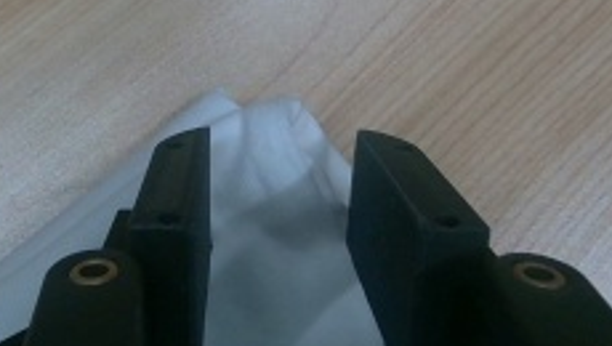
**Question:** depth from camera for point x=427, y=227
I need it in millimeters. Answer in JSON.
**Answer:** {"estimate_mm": 73}

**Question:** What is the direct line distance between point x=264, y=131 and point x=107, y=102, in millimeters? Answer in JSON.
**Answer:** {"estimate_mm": 41}

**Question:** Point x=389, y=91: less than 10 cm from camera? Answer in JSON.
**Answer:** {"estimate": false}

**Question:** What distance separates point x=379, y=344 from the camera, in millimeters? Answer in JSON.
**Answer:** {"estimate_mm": 102}

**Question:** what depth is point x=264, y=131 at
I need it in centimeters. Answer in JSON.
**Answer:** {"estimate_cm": 11.5}

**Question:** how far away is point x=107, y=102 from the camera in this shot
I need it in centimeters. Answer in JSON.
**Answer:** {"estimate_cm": 12.9}

